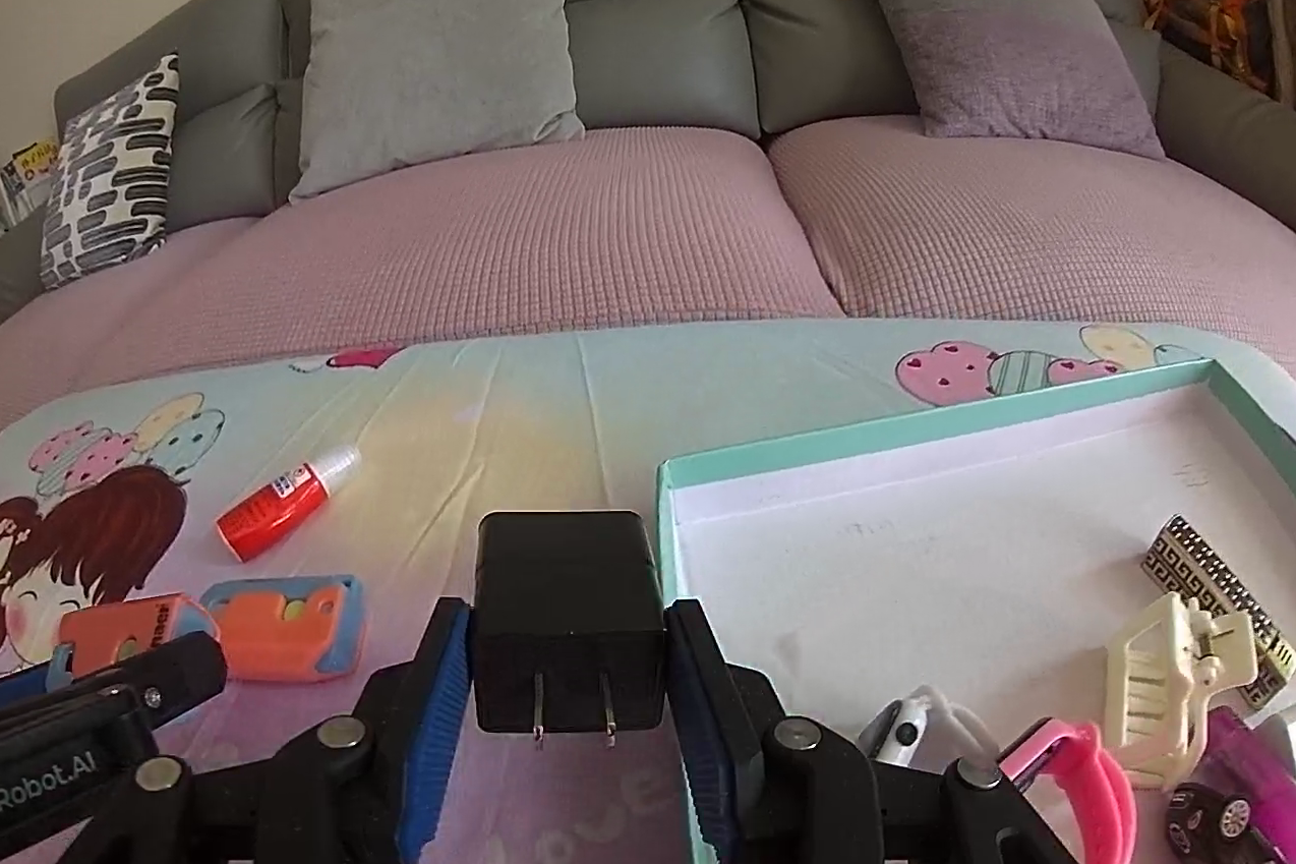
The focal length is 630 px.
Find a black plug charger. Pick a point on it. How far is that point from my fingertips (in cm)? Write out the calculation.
Where the fingertips would meet: pixel (565, 624), depth ≈ 12.9 cm
Black plug charger: pixel (569, 644), depth ≈ 10.8 cm
Ahead = object depth - fingertip depth = 10.8 - 12.9 = -2.1 cm
Right of the fingertips ≈ 0.0 cm
Down from the fingertips ≈ -0.2 cm
Distance = sqrt(ahead^2 + right^2 + down^2) = sqrt((-2.1)^2 + 0.0^2 + (-0.2)^2) = 2.1 cm
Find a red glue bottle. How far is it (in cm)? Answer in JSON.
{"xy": [286, 502], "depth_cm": 25.8}
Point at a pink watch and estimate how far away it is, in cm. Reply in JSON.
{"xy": [1060, 749], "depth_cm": 9.8}
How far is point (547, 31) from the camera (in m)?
0.674
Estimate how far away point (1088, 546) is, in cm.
16.5
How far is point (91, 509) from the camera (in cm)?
30.1
